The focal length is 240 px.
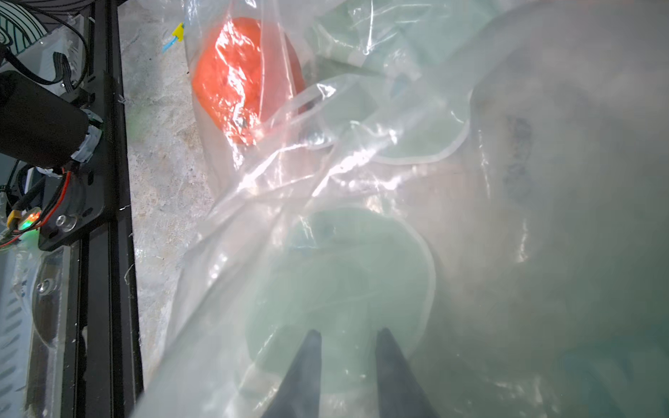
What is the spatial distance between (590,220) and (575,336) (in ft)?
0.19

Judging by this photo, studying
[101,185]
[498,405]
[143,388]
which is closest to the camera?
[498,405]

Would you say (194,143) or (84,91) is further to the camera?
(84,91)

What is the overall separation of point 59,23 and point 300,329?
0.57 meters

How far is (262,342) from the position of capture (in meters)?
0.14

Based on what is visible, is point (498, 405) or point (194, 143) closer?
point (498, 405)

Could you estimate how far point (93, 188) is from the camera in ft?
0.72

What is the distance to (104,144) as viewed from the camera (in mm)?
236

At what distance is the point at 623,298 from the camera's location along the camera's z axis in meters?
0.11

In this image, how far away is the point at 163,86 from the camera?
0.26m

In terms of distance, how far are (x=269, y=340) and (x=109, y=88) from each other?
0.32 metres

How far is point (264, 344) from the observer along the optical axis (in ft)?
0.47

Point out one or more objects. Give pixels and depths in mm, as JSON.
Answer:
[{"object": "orange", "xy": [245, 81], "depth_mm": 163}]

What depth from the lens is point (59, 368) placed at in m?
0.18

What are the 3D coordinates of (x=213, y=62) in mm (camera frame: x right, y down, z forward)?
(-79, -91, 161)

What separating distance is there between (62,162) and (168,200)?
0.369ft

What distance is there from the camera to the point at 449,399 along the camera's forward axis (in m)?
0.11

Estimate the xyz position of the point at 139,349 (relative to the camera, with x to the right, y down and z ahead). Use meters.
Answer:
(-0.132, 0.089, 0.171)
